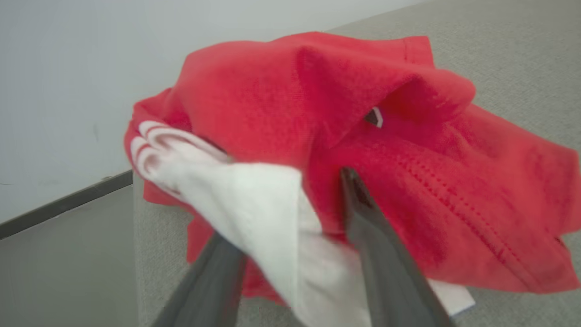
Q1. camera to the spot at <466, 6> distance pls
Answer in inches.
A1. 15.1 in

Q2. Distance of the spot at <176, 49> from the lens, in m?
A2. 0.546 m

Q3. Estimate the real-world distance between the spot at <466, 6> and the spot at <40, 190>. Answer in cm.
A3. 98.9 cm

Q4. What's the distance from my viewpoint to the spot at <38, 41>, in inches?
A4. 17.2 in

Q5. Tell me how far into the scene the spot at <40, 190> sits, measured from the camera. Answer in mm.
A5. 610 mm

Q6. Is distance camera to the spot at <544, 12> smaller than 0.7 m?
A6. yes

